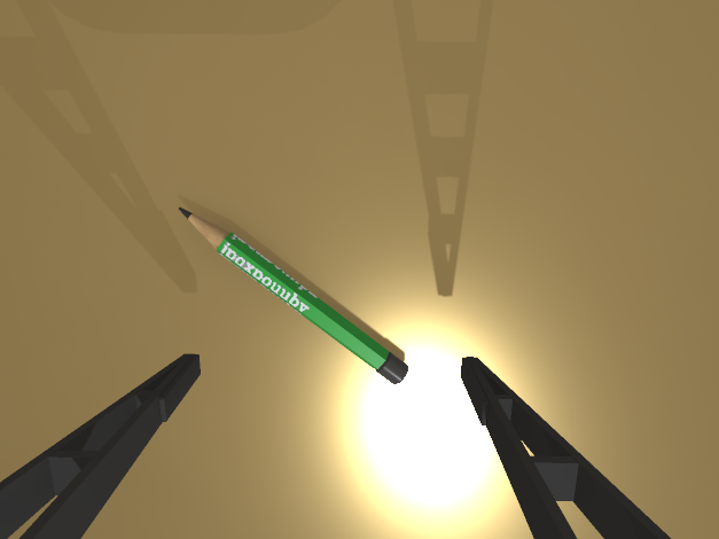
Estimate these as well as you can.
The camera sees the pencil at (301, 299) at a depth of one hundred seventy-four millimetres.
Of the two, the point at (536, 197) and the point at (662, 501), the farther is the point at (662, 501).
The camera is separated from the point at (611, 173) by one hundred seventy-one millimetres.
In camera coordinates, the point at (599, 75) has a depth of one hundred sixty-three millimetres.
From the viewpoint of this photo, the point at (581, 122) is one hundred sixty-seven millimetres away.
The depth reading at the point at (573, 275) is one hundred eighty millimetres.
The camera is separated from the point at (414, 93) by one hundred sixty-five millimetres.
